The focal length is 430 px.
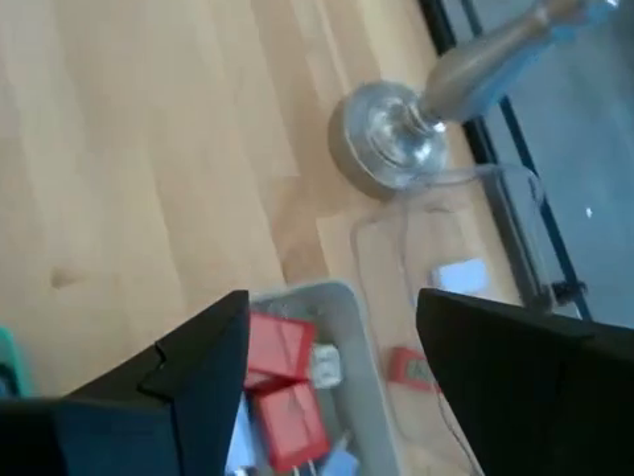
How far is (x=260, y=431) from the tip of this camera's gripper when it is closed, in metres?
0.253

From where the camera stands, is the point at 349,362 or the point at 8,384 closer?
the point at 8,384

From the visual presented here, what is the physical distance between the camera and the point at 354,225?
1.476 feet

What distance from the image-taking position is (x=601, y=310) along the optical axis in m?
1.968

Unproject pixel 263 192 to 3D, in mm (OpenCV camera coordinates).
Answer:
(-53, -44, 415)

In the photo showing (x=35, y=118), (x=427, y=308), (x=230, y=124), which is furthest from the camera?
(x=230, y=124)

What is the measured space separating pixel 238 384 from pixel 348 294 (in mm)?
257

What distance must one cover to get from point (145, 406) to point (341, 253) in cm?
38.8

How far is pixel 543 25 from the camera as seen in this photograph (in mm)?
293

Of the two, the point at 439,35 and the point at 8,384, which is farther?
the point at 439,35

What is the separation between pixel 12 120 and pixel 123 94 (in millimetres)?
91

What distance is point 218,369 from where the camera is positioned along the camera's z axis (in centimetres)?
7.6

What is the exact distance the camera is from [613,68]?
245.2cm

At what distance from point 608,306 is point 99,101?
2265 millimetres

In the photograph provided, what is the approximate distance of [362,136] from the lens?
439mm

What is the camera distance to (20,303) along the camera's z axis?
31.1 centimetres

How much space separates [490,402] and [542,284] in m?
0.517

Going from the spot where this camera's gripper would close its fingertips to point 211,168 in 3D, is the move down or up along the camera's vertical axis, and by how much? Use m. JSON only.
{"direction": "up", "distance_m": 0.083}

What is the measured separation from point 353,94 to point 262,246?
0.611 ft

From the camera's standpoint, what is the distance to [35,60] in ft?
1.154

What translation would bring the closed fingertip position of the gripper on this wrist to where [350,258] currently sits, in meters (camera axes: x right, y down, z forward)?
(0.028, 0.003, 0.330)

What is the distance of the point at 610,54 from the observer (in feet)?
8.099

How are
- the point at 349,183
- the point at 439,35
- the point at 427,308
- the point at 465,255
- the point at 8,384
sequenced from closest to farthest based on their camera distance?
the point at 427,308 < the point at 8,384 < the point at 349,183 < the point at 465,255 < the point at 439,35

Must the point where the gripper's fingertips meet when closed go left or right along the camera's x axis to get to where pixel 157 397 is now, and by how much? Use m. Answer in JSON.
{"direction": "left", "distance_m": 0.027}

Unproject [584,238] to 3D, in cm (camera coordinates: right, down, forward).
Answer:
(123.8, 0.3, 202.4)

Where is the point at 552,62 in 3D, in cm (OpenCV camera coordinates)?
(120.1, -89.4, 221.7)
